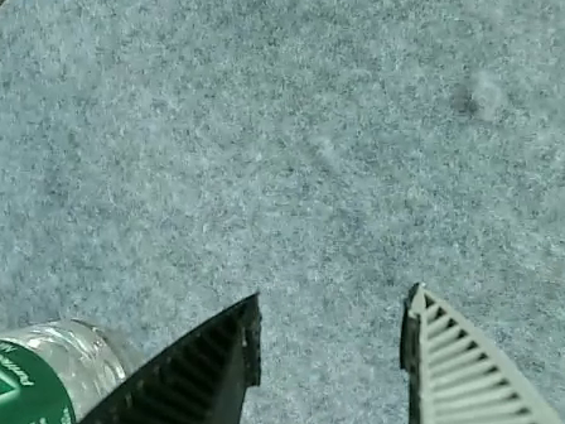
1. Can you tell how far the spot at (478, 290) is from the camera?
21.9 centimeters
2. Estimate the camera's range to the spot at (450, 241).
22.2 centimeters
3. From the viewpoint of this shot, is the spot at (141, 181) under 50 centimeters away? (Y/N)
Y
